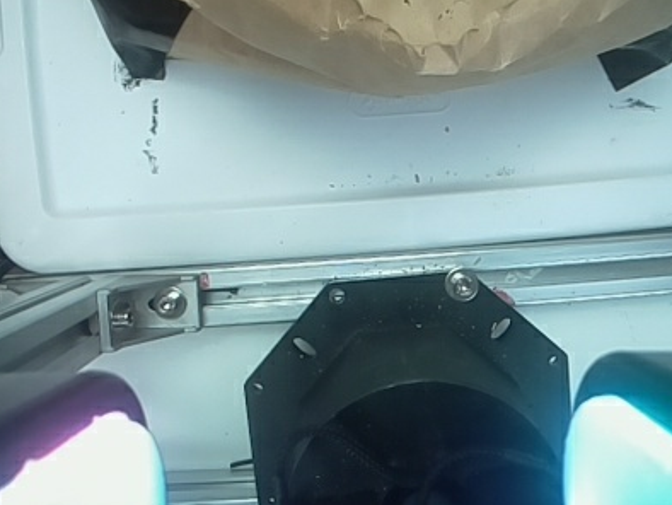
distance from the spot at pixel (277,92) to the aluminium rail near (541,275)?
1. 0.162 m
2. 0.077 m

1

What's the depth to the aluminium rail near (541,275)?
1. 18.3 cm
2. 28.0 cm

2

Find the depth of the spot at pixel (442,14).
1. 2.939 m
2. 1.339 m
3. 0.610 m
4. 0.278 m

4

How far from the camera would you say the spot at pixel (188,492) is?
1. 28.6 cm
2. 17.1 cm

1

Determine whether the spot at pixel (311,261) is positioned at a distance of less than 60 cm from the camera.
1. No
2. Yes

2

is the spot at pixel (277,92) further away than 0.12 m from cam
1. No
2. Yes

2

